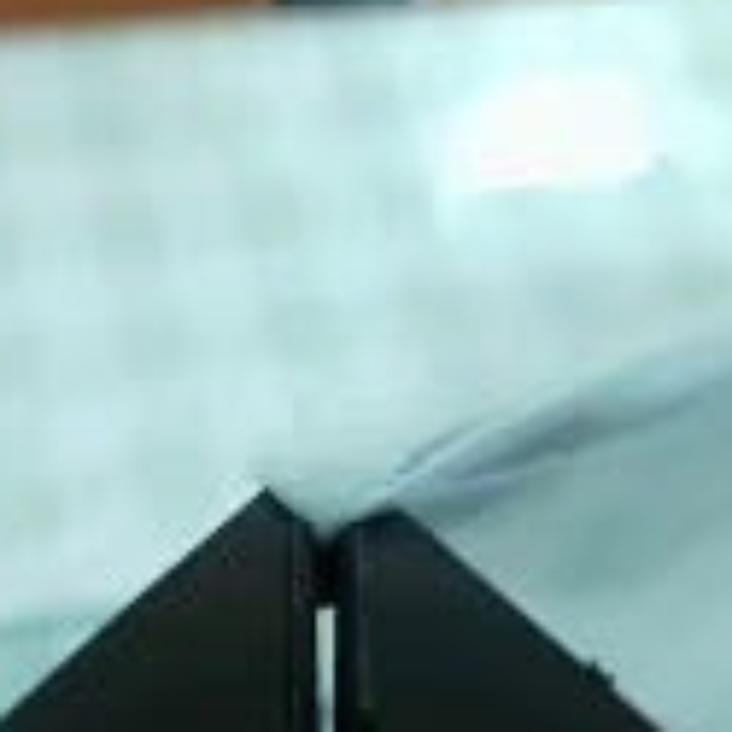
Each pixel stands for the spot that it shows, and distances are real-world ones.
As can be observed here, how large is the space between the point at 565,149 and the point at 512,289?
11.6cm

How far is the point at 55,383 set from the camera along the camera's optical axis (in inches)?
27.73

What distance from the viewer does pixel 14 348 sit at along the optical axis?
71.2 cm

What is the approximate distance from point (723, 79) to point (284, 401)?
14.86 inches

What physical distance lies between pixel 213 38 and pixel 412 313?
0.223m

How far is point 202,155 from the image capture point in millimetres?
800

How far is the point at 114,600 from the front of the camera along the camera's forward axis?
64.9 centimetres

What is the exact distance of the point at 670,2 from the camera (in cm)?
90.7

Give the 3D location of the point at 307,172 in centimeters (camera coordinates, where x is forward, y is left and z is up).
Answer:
(80.2, 3.4, 11.1)

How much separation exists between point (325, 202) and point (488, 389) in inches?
5.80

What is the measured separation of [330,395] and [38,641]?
0.623 feet

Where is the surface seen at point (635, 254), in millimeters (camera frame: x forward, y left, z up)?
(801, -153, 63)

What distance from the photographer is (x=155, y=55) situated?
831 millimetres

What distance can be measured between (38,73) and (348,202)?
19.9 cm

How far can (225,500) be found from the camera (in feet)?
2.226

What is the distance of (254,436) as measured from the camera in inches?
27.69

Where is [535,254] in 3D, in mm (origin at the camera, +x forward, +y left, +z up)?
(791, -95, 63)

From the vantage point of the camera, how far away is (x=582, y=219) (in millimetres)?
810
